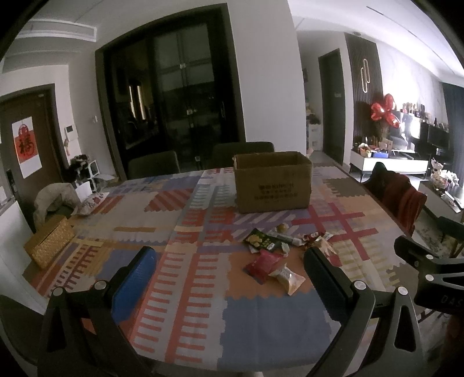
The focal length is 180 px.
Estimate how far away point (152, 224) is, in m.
0.568
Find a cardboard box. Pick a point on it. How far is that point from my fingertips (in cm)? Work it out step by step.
Where the fingertips would meet: pixel (229, 243), depth ≈ 13.1 cm
Cardboard box: pixel (269, 181), depth ≈ 49.8 cm
Forward = object depth - fingertip depth = 49.8 - 13.1 = 36.7 cm
Right of the fingertips ≈ 11.4 cm
Down from the fingertips ≈ -8.0 cm
Straight-line distance = sqrt(forward^2 + right^2 + down^2) = sqrt(36.7^2 + 11.4^2 + (-8.0)^2) = 39.3 cm
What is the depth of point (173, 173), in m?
1.069
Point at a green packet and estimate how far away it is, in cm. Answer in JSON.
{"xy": [257, 238], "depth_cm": 42.8}
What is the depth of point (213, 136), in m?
1.714
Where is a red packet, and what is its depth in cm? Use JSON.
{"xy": [263, 265], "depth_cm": 34.9}
